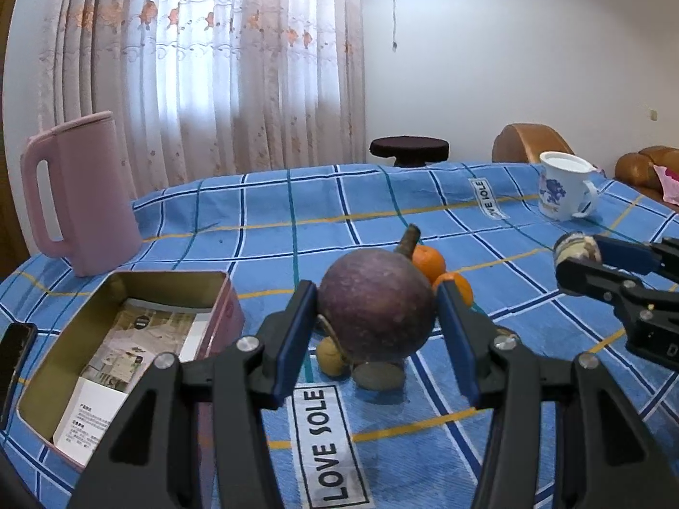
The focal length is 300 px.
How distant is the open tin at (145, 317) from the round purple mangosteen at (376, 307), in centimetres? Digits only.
26.4

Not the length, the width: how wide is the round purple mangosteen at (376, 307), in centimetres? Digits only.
4.0

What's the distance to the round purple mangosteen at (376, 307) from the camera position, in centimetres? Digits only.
9.8

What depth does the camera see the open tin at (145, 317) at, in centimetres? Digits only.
21.0

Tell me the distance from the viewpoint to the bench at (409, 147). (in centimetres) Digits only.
208.4

